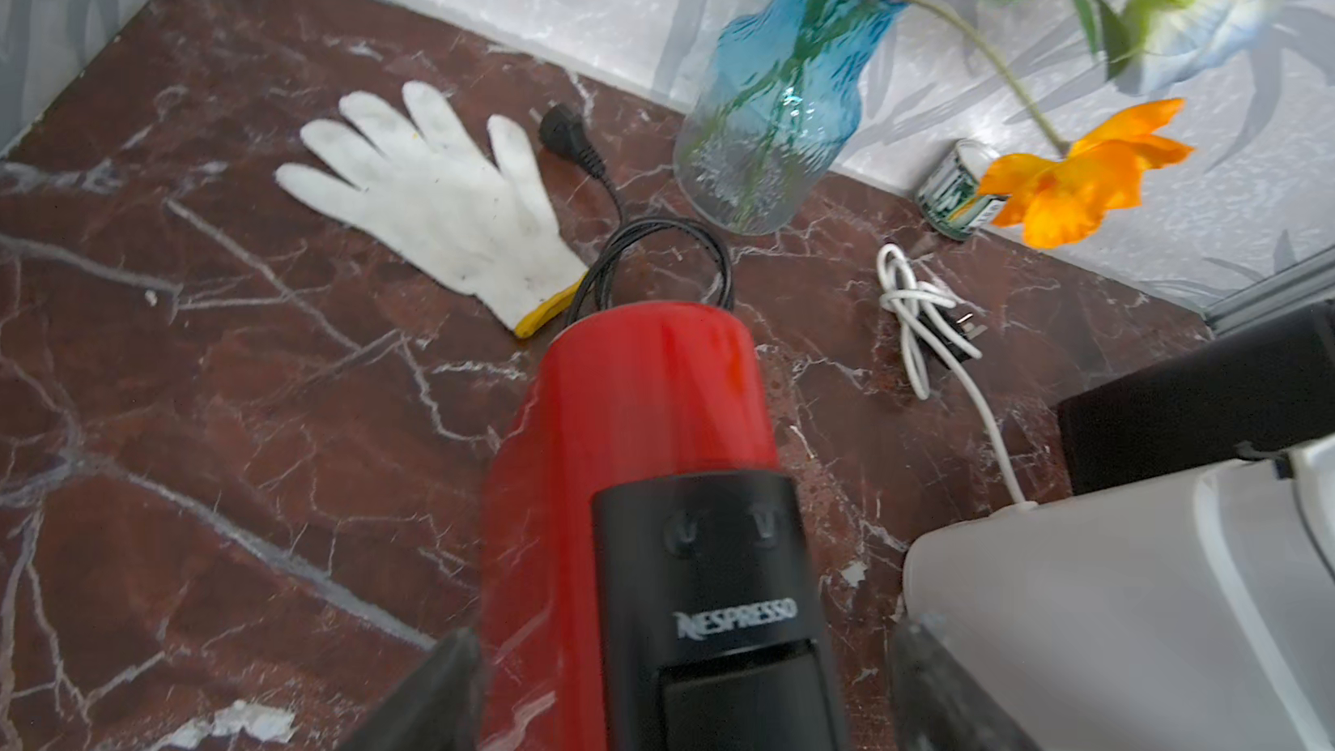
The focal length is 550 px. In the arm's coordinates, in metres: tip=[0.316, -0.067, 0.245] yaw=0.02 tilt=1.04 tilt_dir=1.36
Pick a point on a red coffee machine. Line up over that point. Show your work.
Red coffee machine: pixel (635, 433)
Going straight down, the gripper lands at: (623, 661)
Gap right in the image ≈ 0.001 m
Gap up in the image ≈ 0.055 m
Image right, in the arm's axes = (cos(yaw), sin(yaw)) = (cos(0.02), sin(0.02)) = (1.000, 0.020)
Image up, in the arm's axes = (-sin(yaw), cos(yaw)) = (-0.020, 1.000)
Move = gap right × image right + gap up × image up = 0.001 × (1.000, 0.020) + 0.055 × (-0.020, 1.000) = (0.000, 0.055) m
Target = tip + move = (0.316, -0.067) + (0.000, 0.055) = (0.316, -0.012) m
Distance to move = √(0.000² + 0.055²) = 0.055 m
Lined up before moving (within 0.02 m)? 0.055 ≥ 0.02, so no
